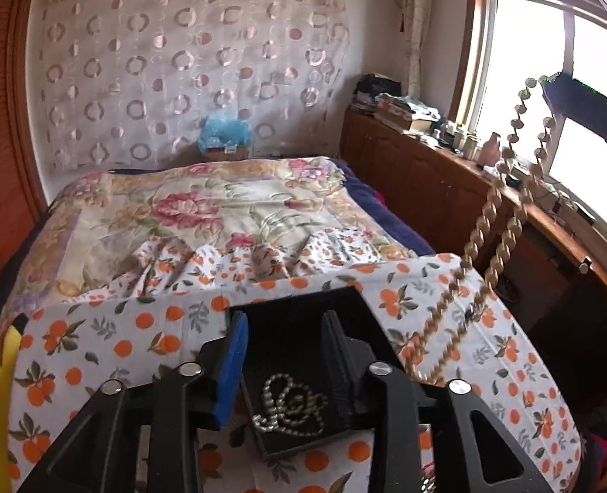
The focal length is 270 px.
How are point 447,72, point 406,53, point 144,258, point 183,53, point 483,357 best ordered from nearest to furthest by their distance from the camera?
point 483,357, point 144,258, point 183,53, point 447,72, point 406,53

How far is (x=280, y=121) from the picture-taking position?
6.122ft

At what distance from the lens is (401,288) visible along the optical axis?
0.349 m

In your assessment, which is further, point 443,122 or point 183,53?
point 443,122

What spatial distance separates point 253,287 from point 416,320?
20.6 cm

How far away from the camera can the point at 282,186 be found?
1.175 meters

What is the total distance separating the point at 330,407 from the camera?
0.203 meters

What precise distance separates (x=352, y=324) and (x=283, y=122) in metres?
1.917

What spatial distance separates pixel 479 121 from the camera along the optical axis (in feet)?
4.929

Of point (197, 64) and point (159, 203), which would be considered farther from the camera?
point (197, 64)

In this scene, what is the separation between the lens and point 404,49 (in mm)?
1566

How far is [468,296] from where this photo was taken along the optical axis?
0.357 metres

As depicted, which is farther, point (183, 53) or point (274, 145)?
point (274, 145)

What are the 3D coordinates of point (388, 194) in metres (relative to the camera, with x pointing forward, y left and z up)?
(1.773, -0.588, 0.357)

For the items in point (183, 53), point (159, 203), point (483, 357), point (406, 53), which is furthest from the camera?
point (406, 53)

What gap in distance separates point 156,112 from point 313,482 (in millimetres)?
1988

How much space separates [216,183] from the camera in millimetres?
1123

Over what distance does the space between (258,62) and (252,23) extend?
309mm

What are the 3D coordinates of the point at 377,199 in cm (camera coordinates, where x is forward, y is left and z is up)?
(121.8, -35.0, 22.0)

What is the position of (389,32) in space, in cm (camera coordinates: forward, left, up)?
(163.7, -76.4, 179.6)

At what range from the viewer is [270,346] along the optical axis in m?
0.245

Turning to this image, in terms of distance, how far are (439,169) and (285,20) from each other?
143.5cm

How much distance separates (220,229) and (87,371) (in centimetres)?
70.7
